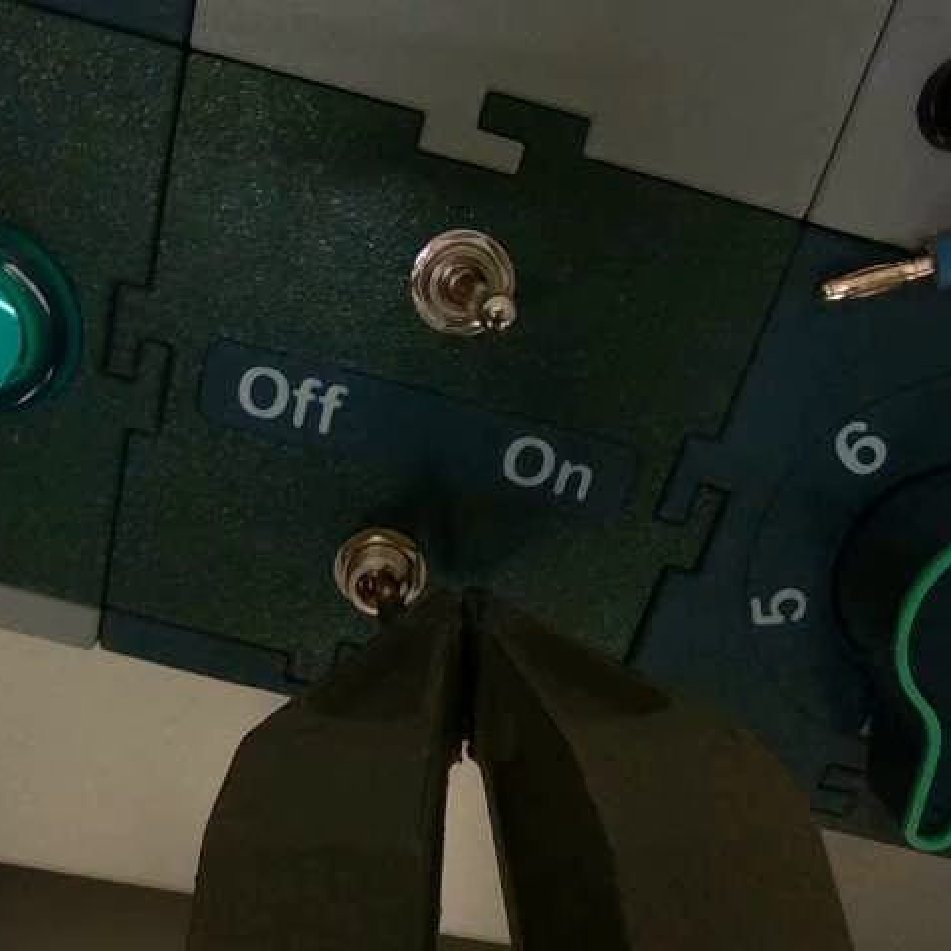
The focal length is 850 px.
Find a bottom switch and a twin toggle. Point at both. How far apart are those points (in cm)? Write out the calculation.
Bottom switch: at (381, 575), depth ≈ 15.3 cm
Twin toggle: at (462, 286), depth ≈ 13.6 cm
Gap in the image plane ≈ 5.0 cm
Depth gap = 15.3 - 13.6 = 1.7 cm
Distance = √(gap in the image plane² + depth gap²) = √(5.0² + 1.7²) = 5.3 cm
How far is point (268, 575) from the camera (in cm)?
15.7
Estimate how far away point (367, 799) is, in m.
0.07
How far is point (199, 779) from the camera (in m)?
0.27
